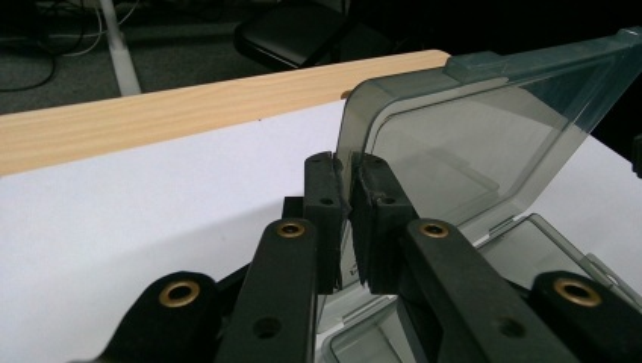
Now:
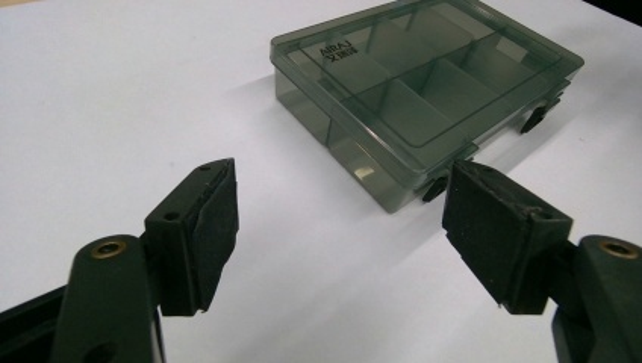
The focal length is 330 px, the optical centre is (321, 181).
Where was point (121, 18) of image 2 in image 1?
[142, 201]
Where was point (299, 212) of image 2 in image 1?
out of view
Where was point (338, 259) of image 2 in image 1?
out of view
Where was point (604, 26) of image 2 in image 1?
out of view
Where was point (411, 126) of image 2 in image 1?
out of view
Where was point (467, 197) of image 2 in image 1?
on the gripper
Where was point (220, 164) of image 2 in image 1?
on the gripper
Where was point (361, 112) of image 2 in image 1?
out of view
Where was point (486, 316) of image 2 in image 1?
out of view
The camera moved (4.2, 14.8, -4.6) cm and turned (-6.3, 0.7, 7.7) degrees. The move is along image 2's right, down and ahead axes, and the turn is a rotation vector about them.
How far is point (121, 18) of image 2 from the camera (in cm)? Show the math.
Same point in image 1: (142, 201)
Lens distortion: small
Corrected for the turn = (142, 201) rotated by (6.3, -0.7, -7.7) degrees = (139, 189)
Parallax in y = 189 − 18 = 171 px
Pixels from centre = 189 − 181 = 8 px
Depth = (focal length × move down − pixels from centre × move ahead) / parallax = (330 × 14.8 − 8 × (-4.6)) / 171 = (4884 − (-36.8)) / 171 = 4920.8 / 171 = 28.8 cm
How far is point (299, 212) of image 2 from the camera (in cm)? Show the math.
Same point in image 1: out of view, so can't triangulate
Estimated depth ≈ 19.5 cm
